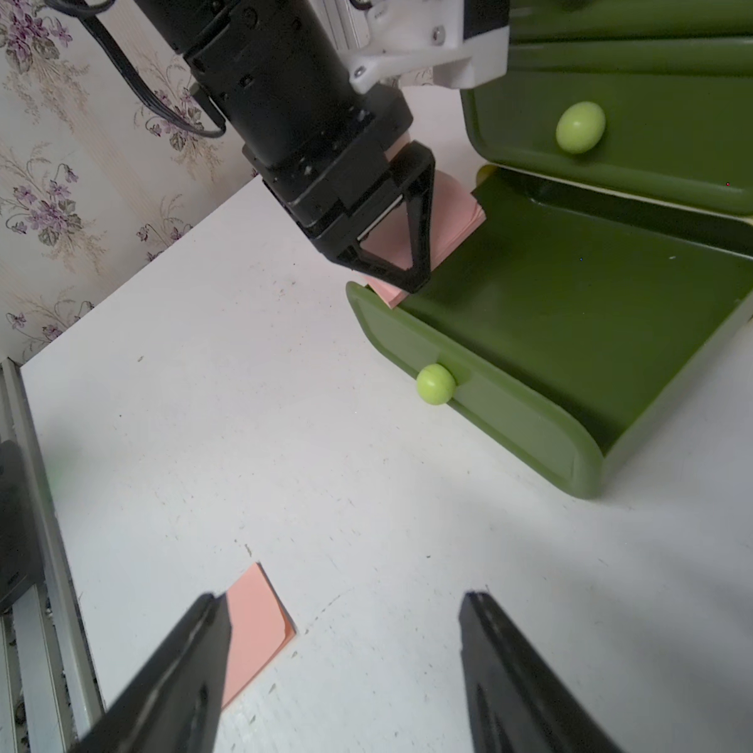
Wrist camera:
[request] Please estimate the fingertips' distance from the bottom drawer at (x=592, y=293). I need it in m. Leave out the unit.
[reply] 0.290
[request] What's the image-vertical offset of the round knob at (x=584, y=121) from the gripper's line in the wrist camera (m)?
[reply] 0.100 up
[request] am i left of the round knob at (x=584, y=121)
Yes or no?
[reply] Yes.
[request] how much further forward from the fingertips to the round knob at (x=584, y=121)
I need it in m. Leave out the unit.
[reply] 0.198
